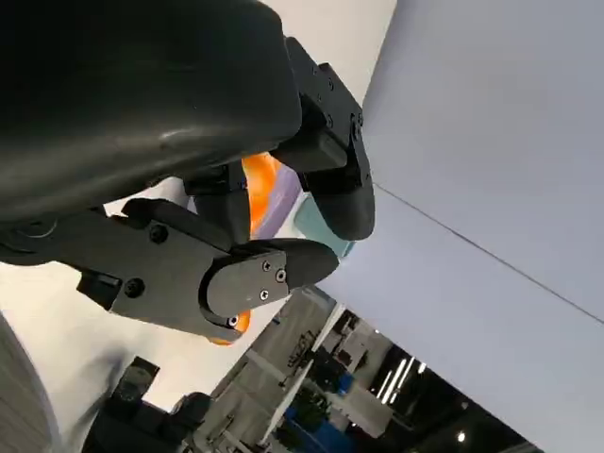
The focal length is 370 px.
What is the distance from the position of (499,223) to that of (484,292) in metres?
0.15

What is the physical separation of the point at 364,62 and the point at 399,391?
204.13 inches

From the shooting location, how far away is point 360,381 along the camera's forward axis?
5404mm

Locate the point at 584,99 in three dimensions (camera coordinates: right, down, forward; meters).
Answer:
(0.335, -0.156, 0.443)

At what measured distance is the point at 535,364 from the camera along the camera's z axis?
0.68 metres

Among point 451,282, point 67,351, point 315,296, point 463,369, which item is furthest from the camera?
point 315,296

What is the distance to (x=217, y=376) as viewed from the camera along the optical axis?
71.7 cm

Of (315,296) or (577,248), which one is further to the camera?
(315,296)

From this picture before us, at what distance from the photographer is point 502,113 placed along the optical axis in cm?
50.7

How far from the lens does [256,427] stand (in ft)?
15.87

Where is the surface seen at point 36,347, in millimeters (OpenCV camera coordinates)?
(-184, 82, 250)

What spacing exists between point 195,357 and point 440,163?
48.7cm

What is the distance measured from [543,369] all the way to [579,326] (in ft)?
0.44

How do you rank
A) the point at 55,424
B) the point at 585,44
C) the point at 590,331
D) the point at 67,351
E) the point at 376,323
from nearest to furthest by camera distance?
the point at 67,351 → the point at 55,424 → the point at 585,44 → the point at 590,331 → the point at 376,323

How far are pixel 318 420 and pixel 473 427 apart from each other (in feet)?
7.20

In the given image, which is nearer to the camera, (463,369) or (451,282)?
(451,282)

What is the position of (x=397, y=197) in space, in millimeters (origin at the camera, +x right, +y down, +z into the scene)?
(168, -57, 692)

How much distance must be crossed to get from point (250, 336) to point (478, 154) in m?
0.56

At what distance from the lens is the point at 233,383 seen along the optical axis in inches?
155.04

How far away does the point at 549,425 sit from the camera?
72.8 cm

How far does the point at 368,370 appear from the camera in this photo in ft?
17.61

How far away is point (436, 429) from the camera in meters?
4.54
